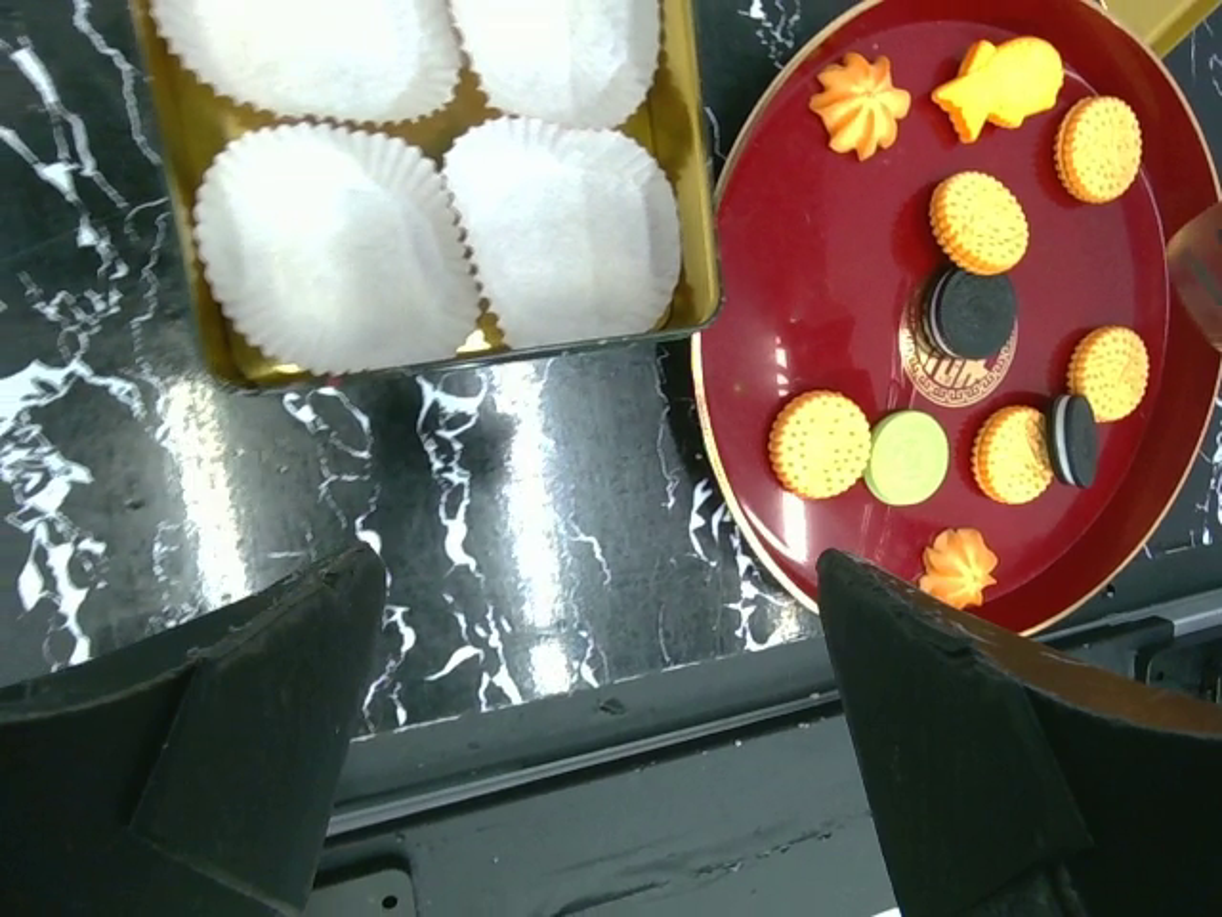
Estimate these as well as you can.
Going by the photo, to move the red plate seen at (829, 249) to where the paper cup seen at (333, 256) is, would you go right or left?
Answer: left
Versus the gold tin seen at (201, 123), is the red plate seen at (829, 249) further right or further left in the image?
Answer: right
Robot gripper fingers open to 5.6 cm: is the paper cup narrow enough to fit between them? (yes/no)
Answer: no
